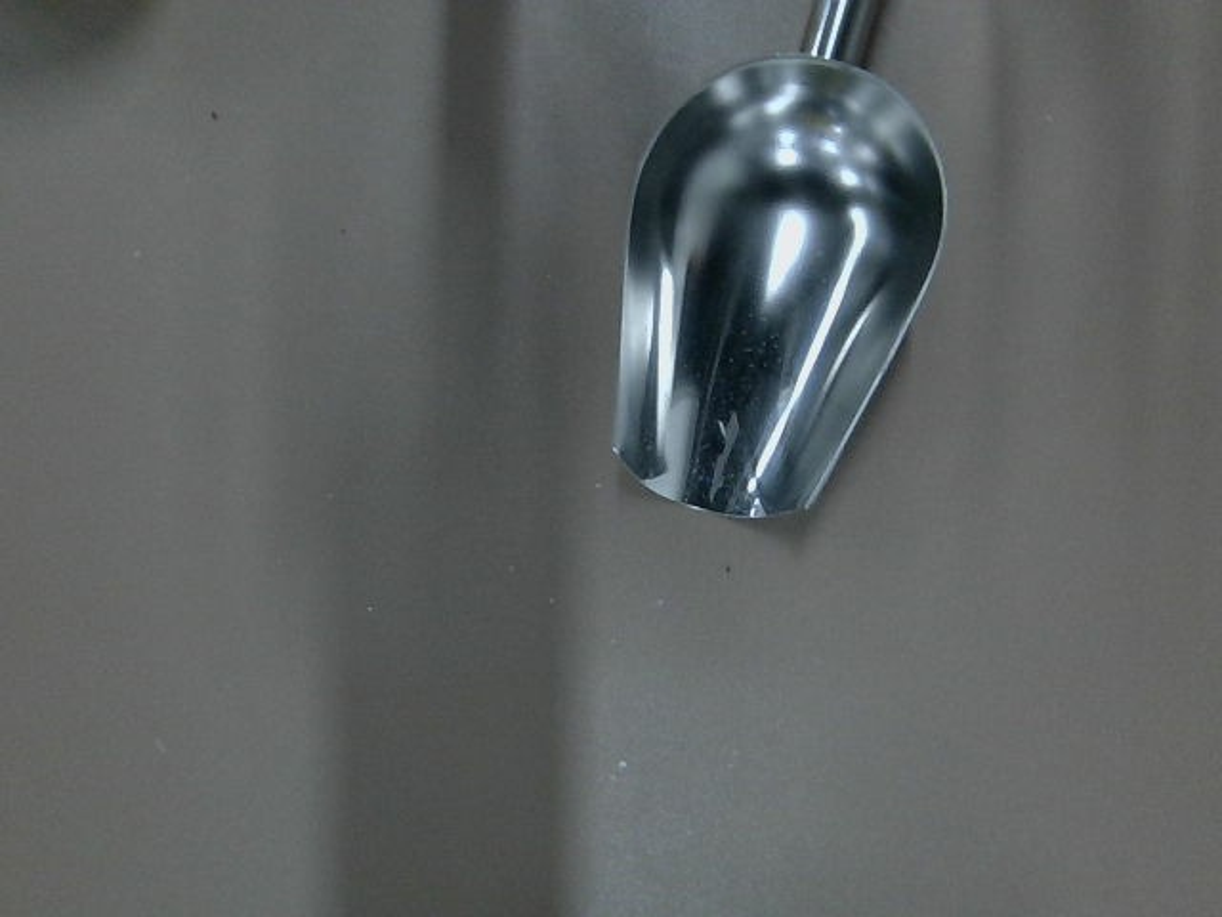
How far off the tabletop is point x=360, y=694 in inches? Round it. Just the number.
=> 0
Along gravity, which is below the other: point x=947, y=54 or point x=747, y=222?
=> point x=947, y=54
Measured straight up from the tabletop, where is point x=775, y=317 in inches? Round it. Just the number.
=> 1
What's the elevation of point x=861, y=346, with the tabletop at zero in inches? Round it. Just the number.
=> 1
